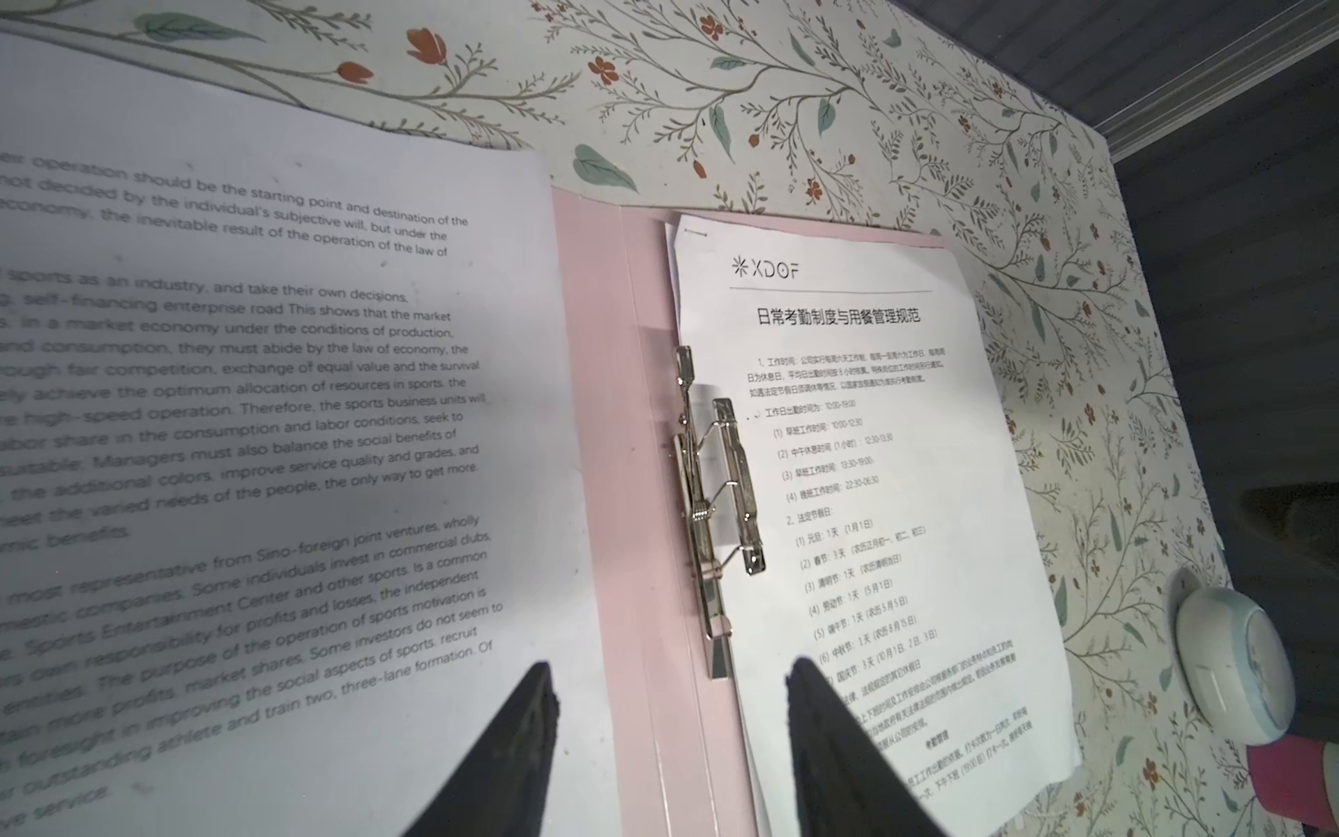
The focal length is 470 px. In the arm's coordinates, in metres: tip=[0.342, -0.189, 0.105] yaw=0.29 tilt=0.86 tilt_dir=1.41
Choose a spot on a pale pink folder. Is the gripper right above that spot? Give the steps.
Pale pink folder: at (685, 792)
Going straight down, the gripper lands at: (561, 639)
Gap right in the image ≈ 0.052 m
Gap up in the image ≈ -0.055 m
Image right, in the arm's axes = (cos(yaw), sin(yaw)) = (cos(0.29), sin(0.29)) = (0.958, 0.286)
Image up, in the arm's axes = (-sin(yaw), cos(yaw)) = (-0.286, 0.958)
Move = gap right * image right + gap up * image up = 0.052 * (0.958, 0.286) + (-0.055) * (-0.286, 0.958) = (0.066, -0.038) m
New position = tip + move = (0.342, -0.189) + (0.066, -0.038) = (0.408, -0.227) m
Distance to move = sqrt(0.066^2 + (-0.038)^2) = 0.076 m
Lined up (within 0.02 m)? 0.076 >= 0.02, so no
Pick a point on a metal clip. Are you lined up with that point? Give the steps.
Metal clip: at (699, 507)
Going straight down, the gripper lands at: (561, 639)
Gap right in the image ≈ 0.055 m
Gap up in the image ≈ 0.044 m
Image right, in the arm's axes = (cos(yaw), sin(yaw)) = (cos(0.29), sin(0.29)) = (0.958, 0.286)
Image up, in the arm's axes = (-sin(yaw), cos(yaw)) = (-0.286, 0.958)
Move = gap right * image right + gap up * image up = 0.055 * (0.958, 0.286) + 0.044 * (-0.286, 0.958) = (0.040, 0.058) m
New position = tip + move = (0.342, -0.189) + (0.040, 0.058) = (0.382, -0.131) m
Distance to move = sqrt(0.040^2 + 0.058^2) = 0.070 m
Lined up (within 0.02 m)? 0.070 >= 0.02, so no
